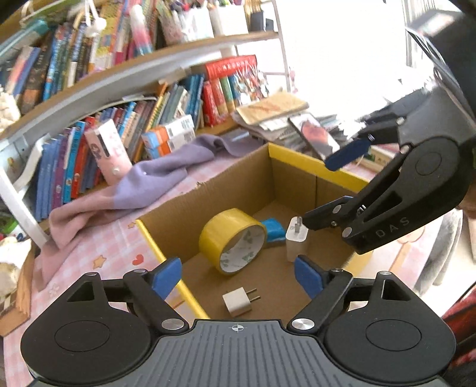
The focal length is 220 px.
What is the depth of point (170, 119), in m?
0.61
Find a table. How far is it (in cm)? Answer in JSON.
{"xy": [113, 238], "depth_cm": 42.2}
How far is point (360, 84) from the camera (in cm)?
113.8
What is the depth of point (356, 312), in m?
0.06
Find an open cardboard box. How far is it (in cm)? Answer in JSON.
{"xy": [208, 190], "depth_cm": 31.9}
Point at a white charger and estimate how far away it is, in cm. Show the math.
Pixel: (296, 238)
Endpoints: (285, 238), (306, 239)
Span in the image = √((306 − 285)² + (239 − 238)²) = 21 px
True span ≈ 2.7 cm
Depth = focal length × true span ÷ span in the image = 220 × 2.7 ÷ 21 = 28.3 cm
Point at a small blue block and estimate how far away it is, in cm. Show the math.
Pixel: (272, 228)
Endpoints: (270, 218), (277, 241)
Span in the image = √((277 − 270)² + (241 − 218)²) = 24 px
True span ≈ 3.9 cm
Depth = focal length × true span ÷ span in the image = 220 × 3.9 ÷ 24 = 35.8 cm
